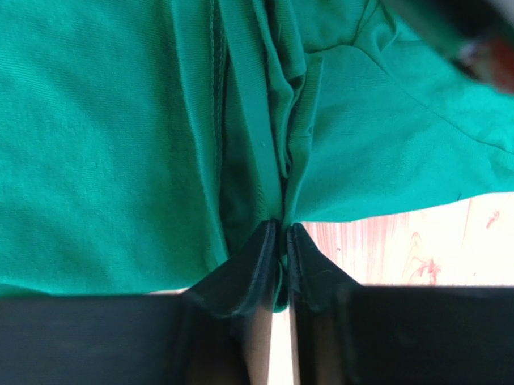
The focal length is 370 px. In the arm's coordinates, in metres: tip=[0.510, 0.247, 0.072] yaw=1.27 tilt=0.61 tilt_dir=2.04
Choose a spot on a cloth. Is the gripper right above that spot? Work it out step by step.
Cloth: at (161, 111)
Spot straight below the gripper: (259, 198)
Offset right in the picture ≈ -0.033 m
Offset up in the picture ≈ 0.040 m
Picture right, in the arm's axes = (cos(yaw), sin(yaw)) = (cos(1.27), sin(1.27)) = (0.296, 0.955)
Picture up, in the arm's axes = (-sin(yaw), cos(yaw)) = (-0.955, 0.296)
Move = offset right × picture right + offset up × picture up = -0.033 × (0.296, 0.955) + 0.040 × (-0.955, 0.296) = (-0.048, -0.020) m
Target = tip + move = (0.510, 0.247) + (-0.048, -0.020) = (0.462, 0.227) m
Distance to move = √((-0.048)² + (-0.020)²) = 0.052 m
Lined up (within 0.02 m)? 0.052 ≥ 0.02, so no
